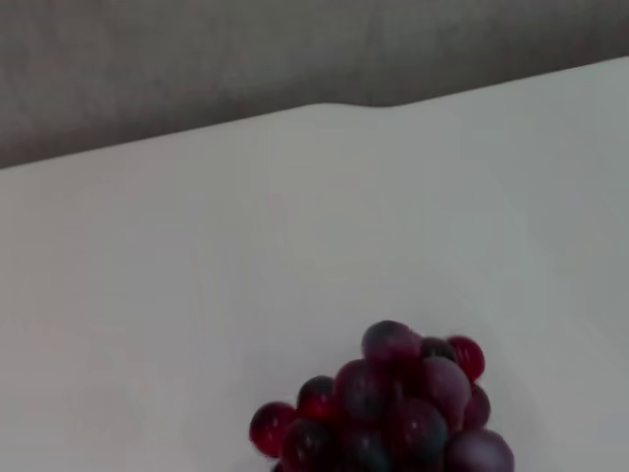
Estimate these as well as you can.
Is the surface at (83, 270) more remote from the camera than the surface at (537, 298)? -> yep
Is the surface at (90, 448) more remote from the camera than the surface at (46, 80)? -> nope
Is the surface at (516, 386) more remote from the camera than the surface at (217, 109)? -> nope
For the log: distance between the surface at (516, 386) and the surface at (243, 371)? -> 11.7 cm
